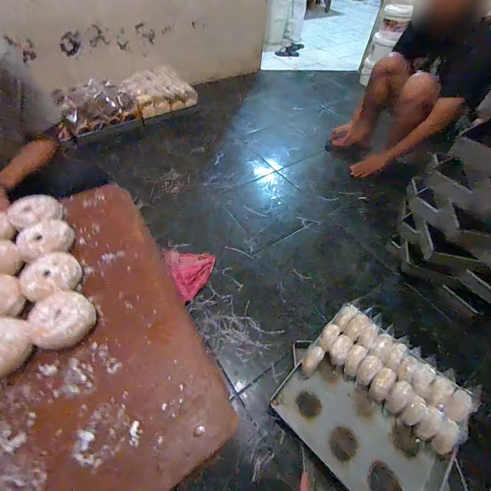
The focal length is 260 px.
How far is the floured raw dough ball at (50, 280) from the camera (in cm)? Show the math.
Edges: (19, 286), (81, 266)
Actual size ~ 11.1 cm
Size in the image = sqrt((81 - 19)**2 + (286 - 266)**2) = 65 px
Depth = focal length * actual size / size in the image = 260 * 11.1 / 65 = 44.4 cm
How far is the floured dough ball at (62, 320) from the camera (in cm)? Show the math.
Edges: (27, 320), (96, 320)
Actual size ~ 10.8 cm
Size in the image = 96 - 27 = 69 px
Depth = focal length * actual size / size in the image = 260 * 10.8 / 69 = 40.7 cm
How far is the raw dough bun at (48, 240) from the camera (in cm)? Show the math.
Edges: (15, 246), (74, 231)
Actual size ~ 11.2 cm
Size in the image = sqrt((74 - 15)**2 + (246 - 231)**2) = 61 px
Depth = focal length * actual size / size in the image = 260 * 11.2 / 61 = 47.7 cm
